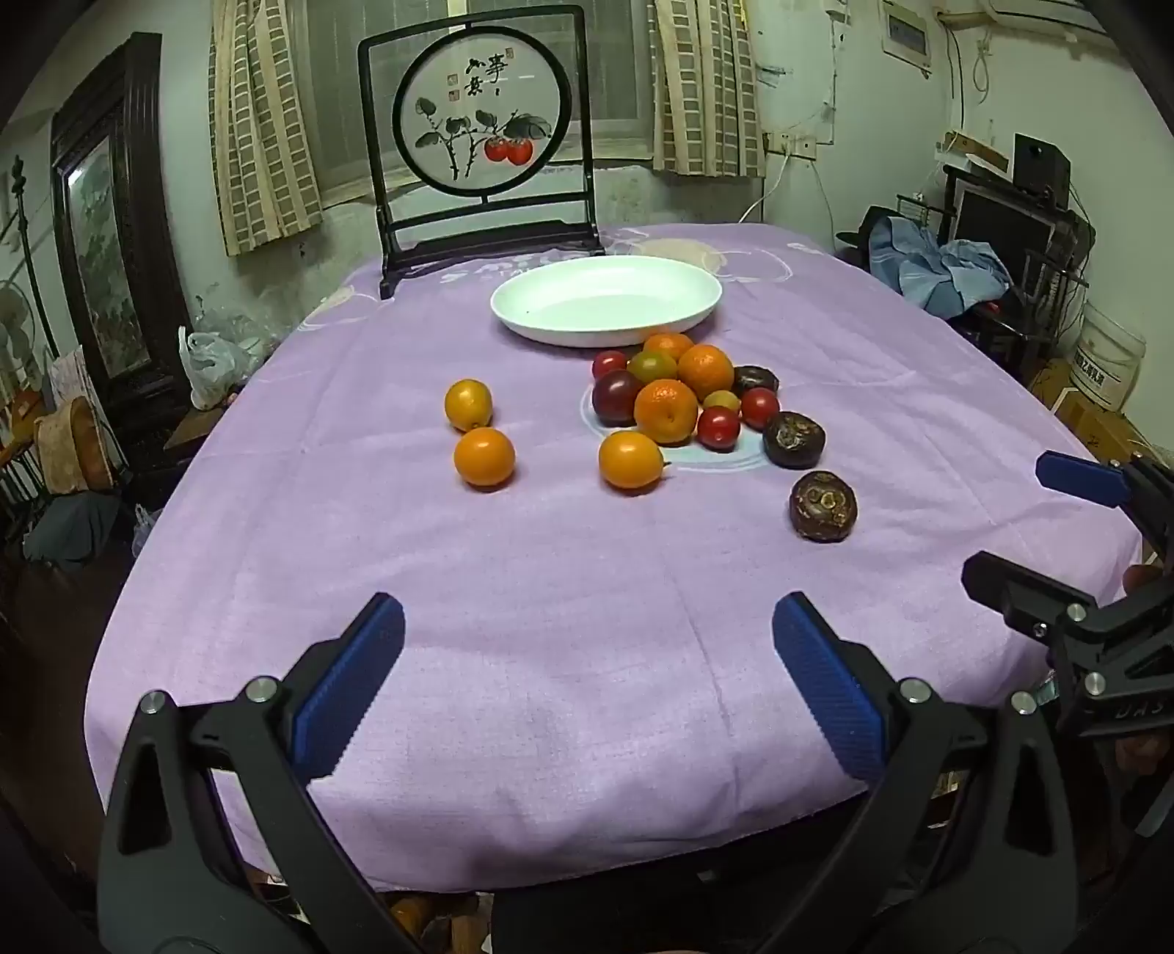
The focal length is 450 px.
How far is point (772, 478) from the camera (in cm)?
27.7
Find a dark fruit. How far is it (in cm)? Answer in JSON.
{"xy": [821, 498], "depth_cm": 23.3}
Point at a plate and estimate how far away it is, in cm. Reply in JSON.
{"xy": [605, 299], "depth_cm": 51.6}
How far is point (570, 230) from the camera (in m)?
0.68
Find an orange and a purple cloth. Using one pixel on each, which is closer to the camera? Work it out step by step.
Orange: at (666, 405), depth ≈ 29.2 cm
Purple cloth: at (588, 700), depth ≈ 16.7 cm
Comparison: 16.7 < 29.2
Answer: purple cloth
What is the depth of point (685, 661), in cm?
17.9
